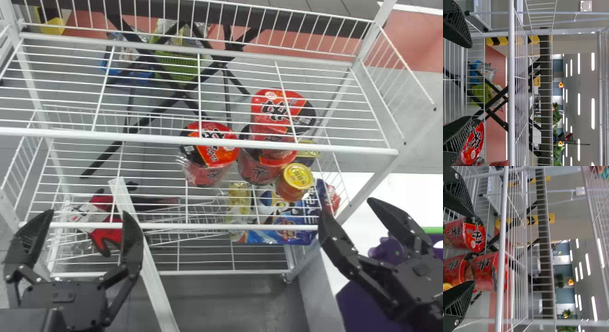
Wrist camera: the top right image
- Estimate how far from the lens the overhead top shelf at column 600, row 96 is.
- Roughly 19.2 in.
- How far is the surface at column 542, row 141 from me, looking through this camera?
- Roughly 21.2 in.
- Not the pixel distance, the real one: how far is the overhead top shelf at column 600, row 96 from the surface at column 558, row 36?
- Roughly 45.1 in.
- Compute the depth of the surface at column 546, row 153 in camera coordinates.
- Roughly 20.7 in.
